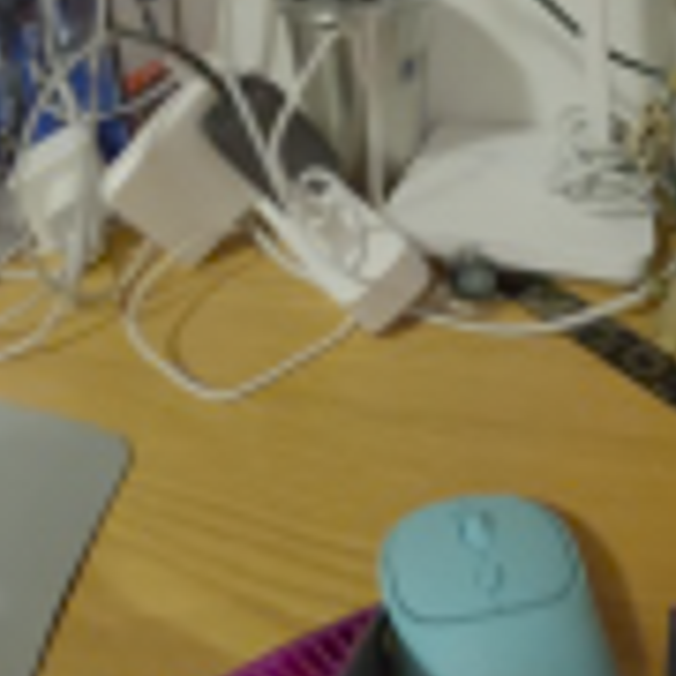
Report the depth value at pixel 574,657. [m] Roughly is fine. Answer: About 0.16 m.
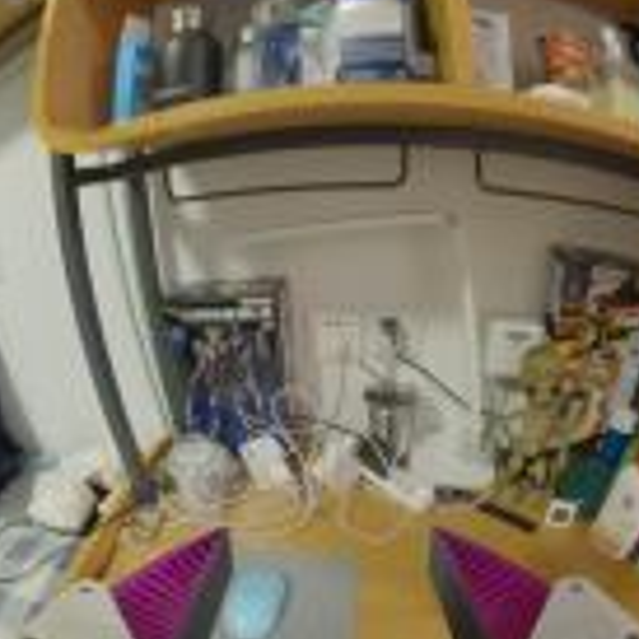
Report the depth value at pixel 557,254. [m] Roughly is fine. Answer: About 0.52 m.
